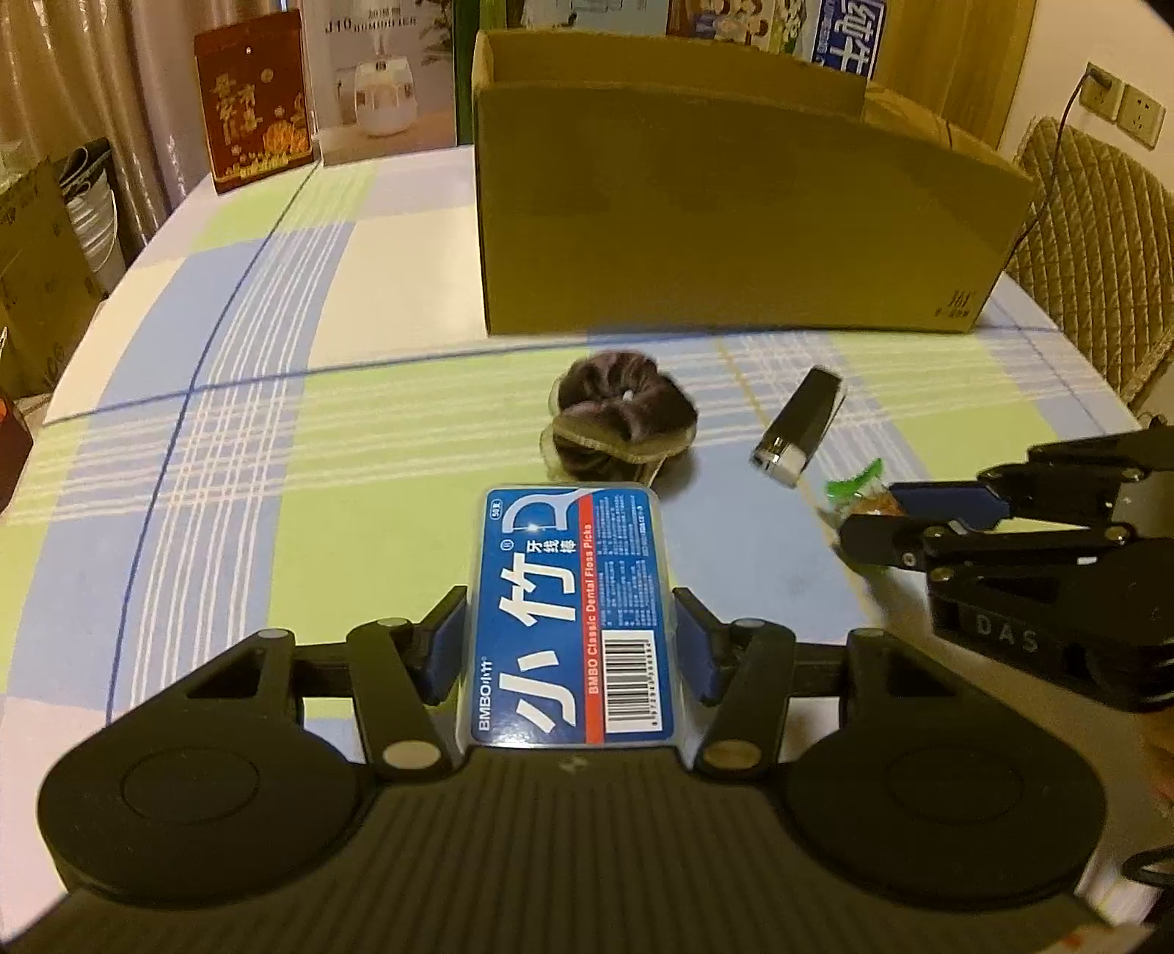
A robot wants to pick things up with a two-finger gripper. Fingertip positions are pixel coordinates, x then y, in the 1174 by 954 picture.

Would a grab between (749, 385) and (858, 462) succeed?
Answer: Yes

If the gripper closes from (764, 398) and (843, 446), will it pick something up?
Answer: Yes

